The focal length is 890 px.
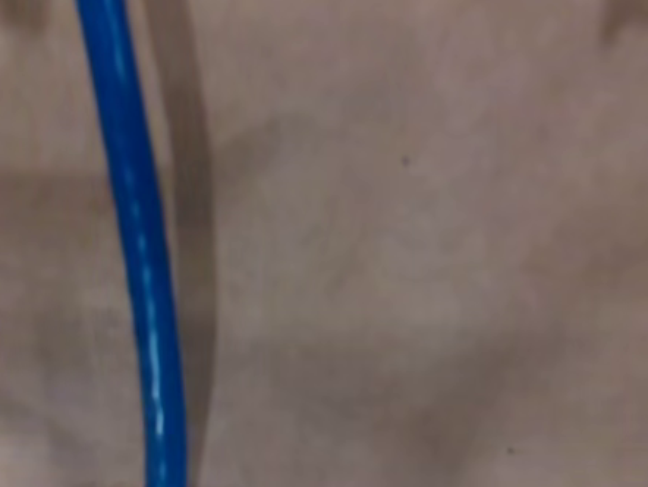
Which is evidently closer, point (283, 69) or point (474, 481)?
point (283, 69)

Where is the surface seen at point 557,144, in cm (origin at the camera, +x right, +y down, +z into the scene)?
(4.7, -2.0, 18.2)

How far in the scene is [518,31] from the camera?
0.172 metres

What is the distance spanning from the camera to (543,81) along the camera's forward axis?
17.6 cm

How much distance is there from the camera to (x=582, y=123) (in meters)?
0.180

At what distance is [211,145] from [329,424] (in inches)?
2.92

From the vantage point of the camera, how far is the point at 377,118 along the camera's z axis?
0.589ft

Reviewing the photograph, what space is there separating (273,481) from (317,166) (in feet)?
0.275

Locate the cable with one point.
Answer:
(141, 286)

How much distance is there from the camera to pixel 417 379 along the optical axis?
0.207m

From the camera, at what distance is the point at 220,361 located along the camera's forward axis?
0.670 feet

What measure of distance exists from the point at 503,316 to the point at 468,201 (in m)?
0.029

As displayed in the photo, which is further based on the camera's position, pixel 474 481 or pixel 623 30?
pixel 474 481

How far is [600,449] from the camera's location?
0.705ft

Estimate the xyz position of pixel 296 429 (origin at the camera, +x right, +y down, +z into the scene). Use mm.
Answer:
(-6, 44, 213)

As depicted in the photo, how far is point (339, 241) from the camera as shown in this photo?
7.53 inches

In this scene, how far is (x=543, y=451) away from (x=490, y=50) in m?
0.098
